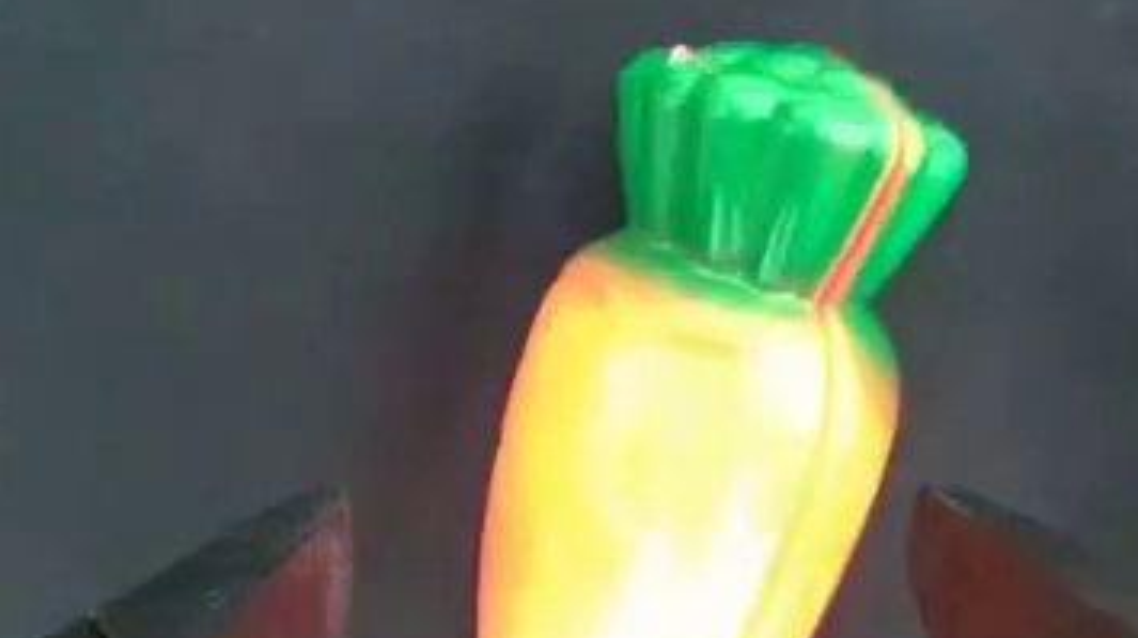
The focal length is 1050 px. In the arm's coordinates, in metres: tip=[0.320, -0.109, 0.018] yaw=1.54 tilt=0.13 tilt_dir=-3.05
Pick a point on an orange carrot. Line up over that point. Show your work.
Orange carrot: at (694, 469)
Spot straight below the gripper: (651, 524)
Offset right in the picture ≈ 0.003 m
Offset up in the picture ≈ 0.009 m
Picture right, in the arm's axes = (cos(yaw), sin(yaw)) = (cos(1.54), sin(1.54)) = (0.031, 1.000)
Picture up, in the arm's axes = (-sin(yaw), cos(yaw)) = (-1.000, 0.031)
Move = offset right × picture right + offset up × picture up = 0.003 × (0.031, 1.000) + 0.009 × (-1.000, 0.031) = (-0.009, 0.003) m
New position = tip + move = (0.320, -0.109) + (-0.009, 0.003) = (0.311, -0.106) m
Distance to move = √((-0.009)² + 0.003²) = 0.009 m
Already lined up (within 0.02 m)? 0.009 < 0.02, so yes
